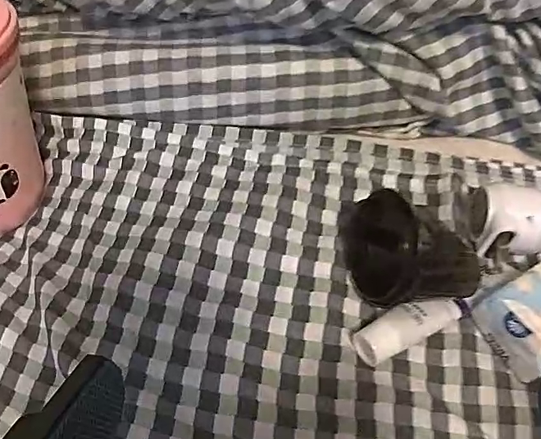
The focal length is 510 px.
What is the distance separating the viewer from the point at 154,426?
0.703 feet

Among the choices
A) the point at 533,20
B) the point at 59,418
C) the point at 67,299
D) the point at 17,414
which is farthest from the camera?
the point at 533,20

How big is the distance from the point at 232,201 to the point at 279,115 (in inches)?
2.94

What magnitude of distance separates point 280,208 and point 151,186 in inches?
3.40

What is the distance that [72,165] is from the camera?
0.335m

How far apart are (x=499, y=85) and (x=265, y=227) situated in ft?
0.686

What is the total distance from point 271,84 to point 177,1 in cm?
8.5

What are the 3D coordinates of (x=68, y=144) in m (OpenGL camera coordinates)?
(-0.146, 0.053, -0.340)

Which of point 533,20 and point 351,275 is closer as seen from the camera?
point 351,275

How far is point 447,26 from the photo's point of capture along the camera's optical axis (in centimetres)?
32.3

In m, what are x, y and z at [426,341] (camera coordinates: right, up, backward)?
(0.081, -0.065, -0.252)

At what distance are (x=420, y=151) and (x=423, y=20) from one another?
0.304 feet

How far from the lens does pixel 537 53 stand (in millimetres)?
320

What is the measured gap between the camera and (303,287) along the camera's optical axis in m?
0.273

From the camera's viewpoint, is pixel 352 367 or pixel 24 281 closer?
pixel 352 367

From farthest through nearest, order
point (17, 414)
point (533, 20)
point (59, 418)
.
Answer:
1. point (533, 20)
2. point (17, 414)
3. point (59, 418)

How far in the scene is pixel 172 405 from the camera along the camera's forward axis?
0.224 meters

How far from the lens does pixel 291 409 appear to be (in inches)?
8.91

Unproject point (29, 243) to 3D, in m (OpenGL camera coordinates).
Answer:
(-0.153, -0.015, -0.295)

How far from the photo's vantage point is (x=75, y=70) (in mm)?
321

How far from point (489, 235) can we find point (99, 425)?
0.782 ft

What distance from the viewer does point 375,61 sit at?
32.4 centimetres

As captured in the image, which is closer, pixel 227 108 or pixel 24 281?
pixel 24 281
